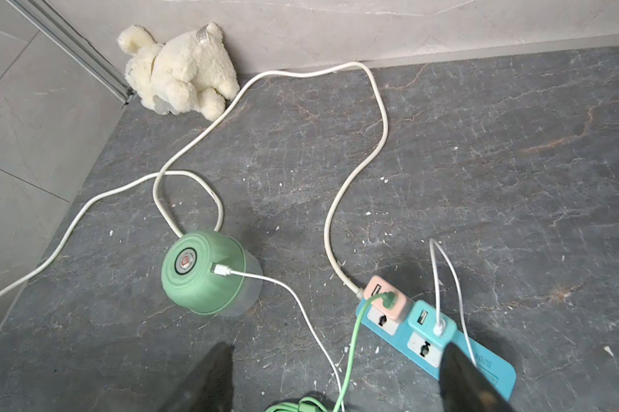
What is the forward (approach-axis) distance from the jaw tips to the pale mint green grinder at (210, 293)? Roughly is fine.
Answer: 7 inches.
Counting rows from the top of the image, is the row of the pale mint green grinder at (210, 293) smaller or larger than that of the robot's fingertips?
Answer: Smaller.
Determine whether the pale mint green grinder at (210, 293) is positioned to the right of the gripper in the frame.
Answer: No.
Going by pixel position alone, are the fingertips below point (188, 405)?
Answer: No.
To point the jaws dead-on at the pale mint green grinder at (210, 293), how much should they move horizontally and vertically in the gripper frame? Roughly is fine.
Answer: Left 5 inches, then down 7 inches.
